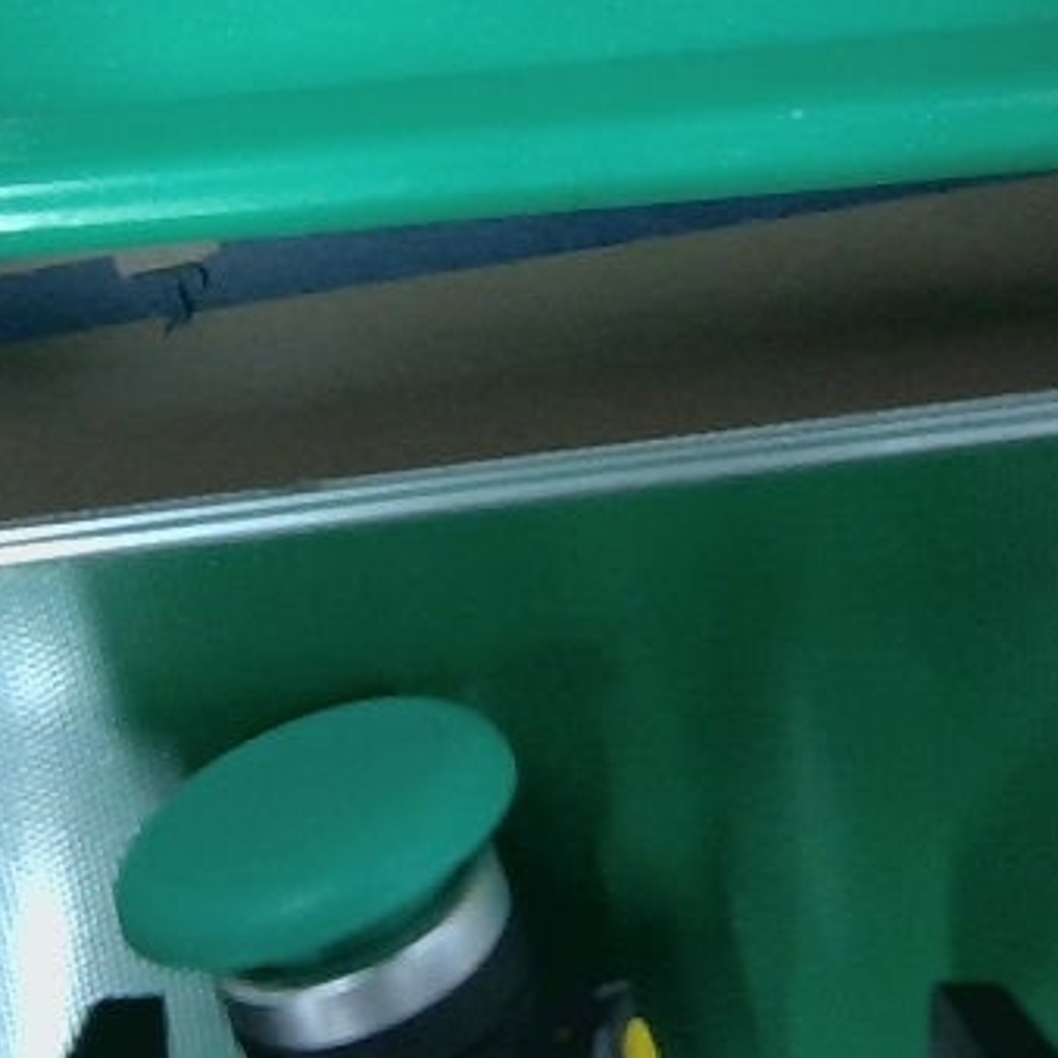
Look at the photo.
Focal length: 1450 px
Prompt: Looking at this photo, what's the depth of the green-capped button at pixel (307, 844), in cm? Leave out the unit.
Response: 13.5

